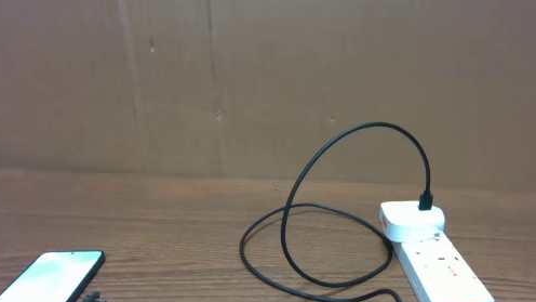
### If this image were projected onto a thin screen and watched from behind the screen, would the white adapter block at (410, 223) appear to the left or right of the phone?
Left

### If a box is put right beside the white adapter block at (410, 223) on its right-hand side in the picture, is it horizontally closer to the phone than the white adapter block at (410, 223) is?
No

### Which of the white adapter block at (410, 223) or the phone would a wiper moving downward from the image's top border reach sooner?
The white adapter block

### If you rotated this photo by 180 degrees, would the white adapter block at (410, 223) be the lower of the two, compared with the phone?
Yes

